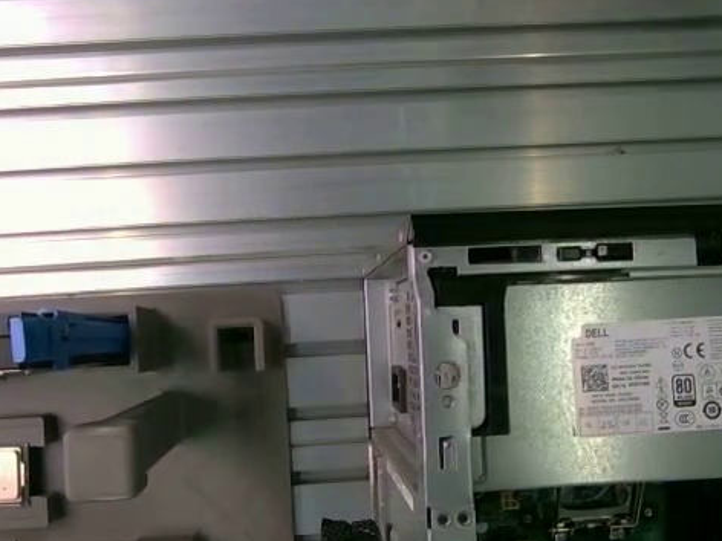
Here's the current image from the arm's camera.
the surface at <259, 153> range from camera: 38.5 centimetres
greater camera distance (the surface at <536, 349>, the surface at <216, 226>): the surface at <216, 226>
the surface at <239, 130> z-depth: 38.5 centimetres
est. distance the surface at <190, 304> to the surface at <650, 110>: 32.2 centimetres
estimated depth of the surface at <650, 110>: 41.3 centimetres
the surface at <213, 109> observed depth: 38.5 centimetres
